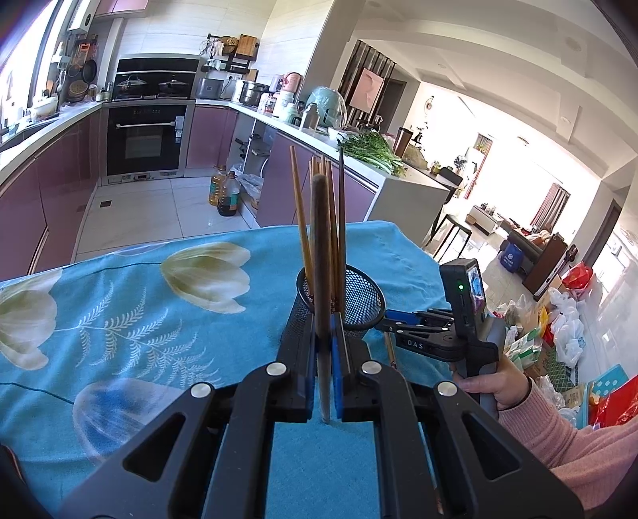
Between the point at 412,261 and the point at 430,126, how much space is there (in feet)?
16.120

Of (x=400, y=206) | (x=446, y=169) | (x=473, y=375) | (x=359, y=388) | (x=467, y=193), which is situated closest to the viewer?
(x=359, y=388)

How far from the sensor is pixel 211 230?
1.594 m

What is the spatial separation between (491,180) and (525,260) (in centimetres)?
240.6

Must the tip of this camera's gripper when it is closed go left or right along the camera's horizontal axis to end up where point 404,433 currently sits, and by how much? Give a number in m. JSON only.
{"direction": "right", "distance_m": 0.022}

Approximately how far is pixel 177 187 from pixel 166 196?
19.6 centimetres

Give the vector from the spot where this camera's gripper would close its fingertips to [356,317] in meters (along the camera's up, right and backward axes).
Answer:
(-0.022, 0.033, -0.097)

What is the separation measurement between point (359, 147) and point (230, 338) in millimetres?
895

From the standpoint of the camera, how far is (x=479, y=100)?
2.969m

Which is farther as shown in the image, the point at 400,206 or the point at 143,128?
the point at 143,128

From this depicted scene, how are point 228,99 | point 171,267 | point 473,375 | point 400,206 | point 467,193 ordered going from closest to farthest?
point 473,375, point 171,267, point 400,206, point 228,99, point 467,193

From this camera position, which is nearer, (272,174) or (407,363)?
(407,363)

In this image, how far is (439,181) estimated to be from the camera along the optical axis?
6.593ft

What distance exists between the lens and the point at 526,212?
12.829ft

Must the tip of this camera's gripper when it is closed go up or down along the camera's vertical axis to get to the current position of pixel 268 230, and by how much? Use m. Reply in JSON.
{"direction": "up", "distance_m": 0.084}

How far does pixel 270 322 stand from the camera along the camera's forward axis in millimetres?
288

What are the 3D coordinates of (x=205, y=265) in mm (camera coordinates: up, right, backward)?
(-9, -159, -309)

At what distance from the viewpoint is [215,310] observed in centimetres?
27.2

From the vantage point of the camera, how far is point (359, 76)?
290.9 cm

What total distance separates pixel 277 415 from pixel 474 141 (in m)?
6.666

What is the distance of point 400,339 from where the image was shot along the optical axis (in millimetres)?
262

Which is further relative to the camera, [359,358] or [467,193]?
[467,193]

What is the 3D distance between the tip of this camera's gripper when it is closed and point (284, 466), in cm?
15.5

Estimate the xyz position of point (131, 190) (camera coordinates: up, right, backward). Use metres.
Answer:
(0.596, -1.672, -1.624)

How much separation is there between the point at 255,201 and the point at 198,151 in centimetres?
100.5

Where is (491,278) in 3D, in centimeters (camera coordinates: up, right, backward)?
(-26.9, 233.1, -277.7)

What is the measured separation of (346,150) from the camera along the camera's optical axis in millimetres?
922
